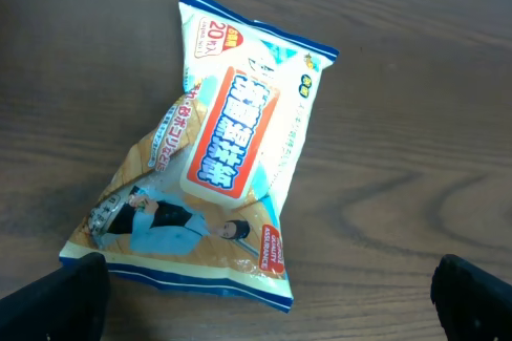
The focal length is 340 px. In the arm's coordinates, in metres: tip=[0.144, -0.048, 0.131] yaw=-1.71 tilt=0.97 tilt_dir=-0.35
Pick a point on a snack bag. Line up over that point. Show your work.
Snack bag: at (180, 226)
Where the gripper would land: (202, 303)
Offset right in the image ≈ -0.020 m
Offset up in the image ≈ 0.041 m
Image right, in the arm's axes = (cos(yaw), sin(yaw)) = (cos(-1.71), sin(-1.71)) = (-0.139, -0.990)
Image up, in the arm's axes = (-sin(yaw), cos(yaw)) = (0.990, -0.139)
Move = offset right × image right + offset up × image up = -0.020 × (-0.139, -0.990) + 0.041 × (0.990, -0.139) = (0.043, 0.014) m
New position = tip + move = (0.144, -0.048) + (0.043, 0.014) = (0.187, -0.034) m
Distance to move = √(0.043² + 0.014²) = 0.045 m
Lined up before the move (within 0.02 m)? 0.045 ≥ 0.02, so no
